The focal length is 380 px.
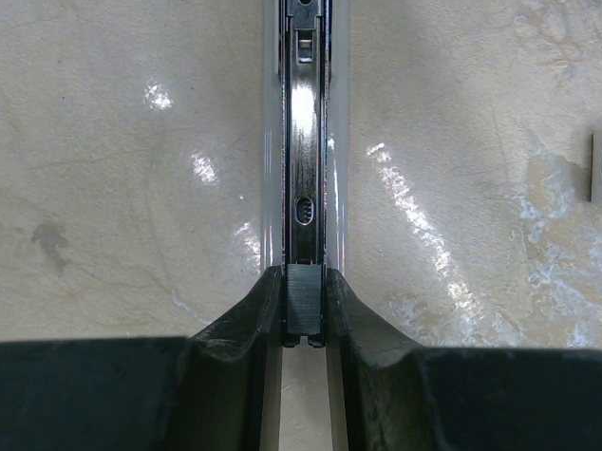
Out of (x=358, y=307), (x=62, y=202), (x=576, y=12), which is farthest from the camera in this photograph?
(x=62, y=202)

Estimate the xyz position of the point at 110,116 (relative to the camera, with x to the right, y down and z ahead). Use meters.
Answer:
(-0.081, -0.046, 0.160)

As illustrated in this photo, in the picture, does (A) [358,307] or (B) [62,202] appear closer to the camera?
(A) [358,307]

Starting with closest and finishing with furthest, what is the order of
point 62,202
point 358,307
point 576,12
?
point 358,307 < point 576,12 < point 62,202

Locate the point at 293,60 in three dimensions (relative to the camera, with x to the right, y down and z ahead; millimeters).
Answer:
(-2, -57, 130)

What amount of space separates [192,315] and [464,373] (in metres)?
0.15

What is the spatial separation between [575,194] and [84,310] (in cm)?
21.9

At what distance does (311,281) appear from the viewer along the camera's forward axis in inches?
5.30

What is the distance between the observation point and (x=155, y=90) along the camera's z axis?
0.16 meters

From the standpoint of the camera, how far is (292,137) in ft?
0.44

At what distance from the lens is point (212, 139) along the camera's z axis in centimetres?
15.8

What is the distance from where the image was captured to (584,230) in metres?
0.15

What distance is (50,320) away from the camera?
173 mm

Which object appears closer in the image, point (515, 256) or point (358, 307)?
point (358, 307)

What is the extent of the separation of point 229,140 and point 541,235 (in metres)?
0.14

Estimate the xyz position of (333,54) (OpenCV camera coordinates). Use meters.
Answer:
(0.013, -0.069, 0.150)

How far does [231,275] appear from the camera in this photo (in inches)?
6.46

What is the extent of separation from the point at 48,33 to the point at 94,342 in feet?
0.57

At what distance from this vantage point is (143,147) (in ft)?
0.53

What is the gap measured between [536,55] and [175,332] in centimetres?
19.1

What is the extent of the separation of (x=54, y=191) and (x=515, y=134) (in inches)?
7.76

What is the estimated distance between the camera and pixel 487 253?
155 millimetres

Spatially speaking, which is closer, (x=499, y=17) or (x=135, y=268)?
(x=499, y=17)
